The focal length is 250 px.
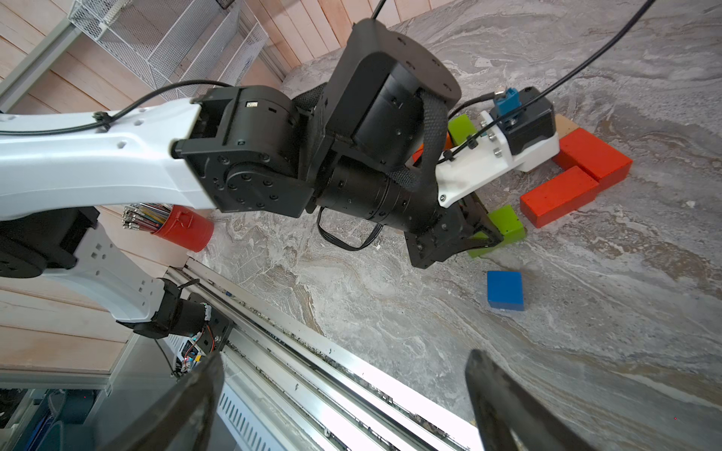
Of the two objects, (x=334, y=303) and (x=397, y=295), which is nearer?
(x=397, y=295)

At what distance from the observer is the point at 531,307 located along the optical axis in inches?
10.20

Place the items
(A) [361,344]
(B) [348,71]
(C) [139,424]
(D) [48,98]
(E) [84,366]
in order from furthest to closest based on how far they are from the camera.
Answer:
(E) [84,366] → (D) [48,98] → (A) [361,344] → (B) [348,71] → (C) [139,424]

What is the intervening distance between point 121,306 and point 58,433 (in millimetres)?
473

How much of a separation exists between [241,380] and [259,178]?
38.9cm

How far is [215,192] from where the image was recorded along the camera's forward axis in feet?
0.580

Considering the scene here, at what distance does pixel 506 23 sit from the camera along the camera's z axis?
0.448m

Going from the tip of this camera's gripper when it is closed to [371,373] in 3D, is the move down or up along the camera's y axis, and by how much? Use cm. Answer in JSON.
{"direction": "down", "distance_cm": 12.5}

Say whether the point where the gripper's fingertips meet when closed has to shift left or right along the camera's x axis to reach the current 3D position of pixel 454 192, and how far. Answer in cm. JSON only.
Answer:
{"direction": "right", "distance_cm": 9.0}

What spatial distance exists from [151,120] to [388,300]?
0.998 ft

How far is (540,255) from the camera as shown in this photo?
275 mm

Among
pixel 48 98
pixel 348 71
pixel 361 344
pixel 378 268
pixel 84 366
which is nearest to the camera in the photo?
pixel 348 71

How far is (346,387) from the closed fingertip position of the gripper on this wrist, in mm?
274

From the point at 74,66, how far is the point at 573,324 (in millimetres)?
976

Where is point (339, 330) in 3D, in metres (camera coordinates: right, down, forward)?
(-0.010, 0.146, 0.364)

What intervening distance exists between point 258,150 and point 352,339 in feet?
0.919

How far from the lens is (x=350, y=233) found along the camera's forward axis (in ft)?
1.415

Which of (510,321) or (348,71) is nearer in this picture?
(348,71)

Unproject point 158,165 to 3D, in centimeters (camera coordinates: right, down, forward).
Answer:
(-12.0, -3.4, 16.1)

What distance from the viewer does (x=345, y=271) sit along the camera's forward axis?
403mm

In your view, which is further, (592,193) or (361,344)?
(361,344)

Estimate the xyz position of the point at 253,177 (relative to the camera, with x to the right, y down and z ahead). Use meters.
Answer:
(-0.060, -0.027, 0.163)

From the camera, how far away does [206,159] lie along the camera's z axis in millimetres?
157

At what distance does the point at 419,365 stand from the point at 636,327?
7.60 inches

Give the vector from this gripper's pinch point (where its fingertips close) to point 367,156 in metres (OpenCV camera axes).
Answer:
(0.013, -0.091, 0.071)

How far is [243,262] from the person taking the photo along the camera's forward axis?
56.3cm

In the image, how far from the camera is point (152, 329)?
42.8cm
